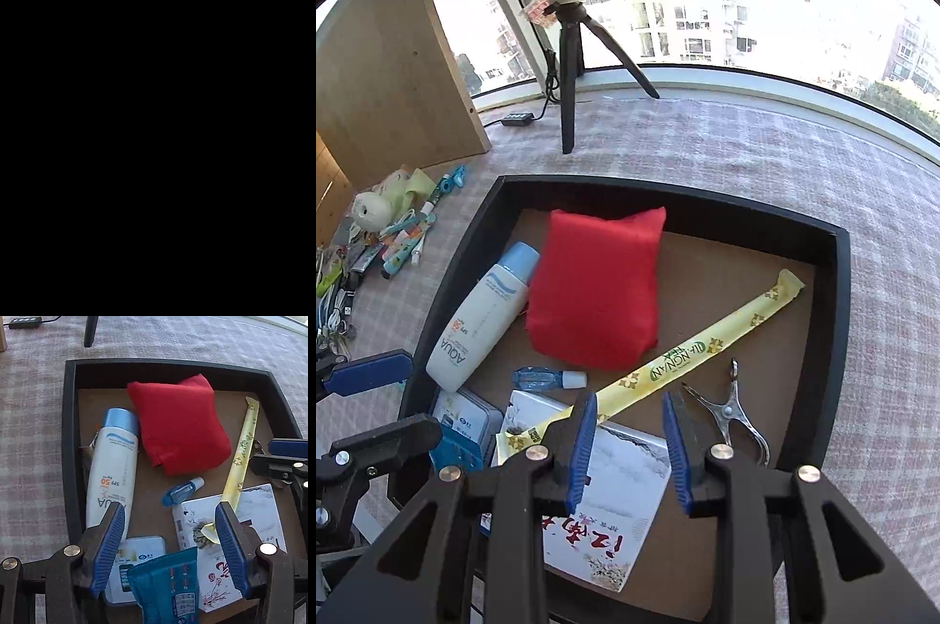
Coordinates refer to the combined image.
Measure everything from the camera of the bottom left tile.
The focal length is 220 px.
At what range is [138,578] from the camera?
0.168 m

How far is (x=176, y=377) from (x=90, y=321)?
160 millimetres

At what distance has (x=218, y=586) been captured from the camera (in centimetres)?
19.0

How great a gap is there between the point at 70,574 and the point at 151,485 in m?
0.182

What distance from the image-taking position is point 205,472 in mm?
267

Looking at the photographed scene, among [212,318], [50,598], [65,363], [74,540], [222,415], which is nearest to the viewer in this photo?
[50,598]

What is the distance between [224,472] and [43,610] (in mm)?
272

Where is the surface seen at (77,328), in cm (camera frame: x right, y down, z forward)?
(-13.6, -23.5, 30.2)

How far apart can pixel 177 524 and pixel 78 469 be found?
4.50 inches

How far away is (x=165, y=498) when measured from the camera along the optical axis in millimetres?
225

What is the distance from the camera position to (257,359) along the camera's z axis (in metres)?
0.379

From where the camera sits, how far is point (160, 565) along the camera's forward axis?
17.5cm

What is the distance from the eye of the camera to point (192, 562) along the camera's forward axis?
0.185 m

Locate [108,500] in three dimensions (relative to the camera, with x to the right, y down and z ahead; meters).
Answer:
(-0.040, 0.028, 0.192)

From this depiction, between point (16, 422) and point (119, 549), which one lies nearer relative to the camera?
point (119, 549)

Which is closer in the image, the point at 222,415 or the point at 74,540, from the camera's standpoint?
the point at 74,540

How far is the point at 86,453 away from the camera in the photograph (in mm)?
221
